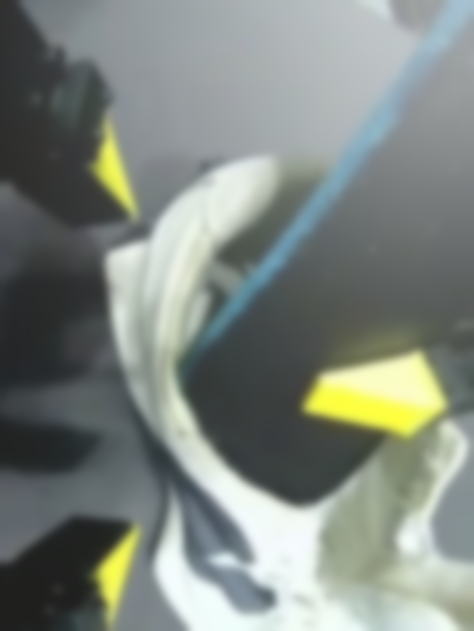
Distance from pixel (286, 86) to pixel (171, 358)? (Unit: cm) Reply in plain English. Around 21.8 cm.
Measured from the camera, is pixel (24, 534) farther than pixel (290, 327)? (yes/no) Yes.
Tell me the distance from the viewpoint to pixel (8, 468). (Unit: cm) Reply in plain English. About 16.6 cm from the camera.
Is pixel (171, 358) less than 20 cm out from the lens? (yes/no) Yes.
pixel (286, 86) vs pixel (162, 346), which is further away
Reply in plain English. Looks like pixel (286, 86).
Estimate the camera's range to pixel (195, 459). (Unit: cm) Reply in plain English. Around 11.4 cm.
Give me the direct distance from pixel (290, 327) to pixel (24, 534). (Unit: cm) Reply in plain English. About 17.1 cm, straight-line.
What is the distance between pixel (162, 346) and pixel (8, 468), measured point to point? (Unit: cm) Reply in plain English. It's about 11.6 cm.
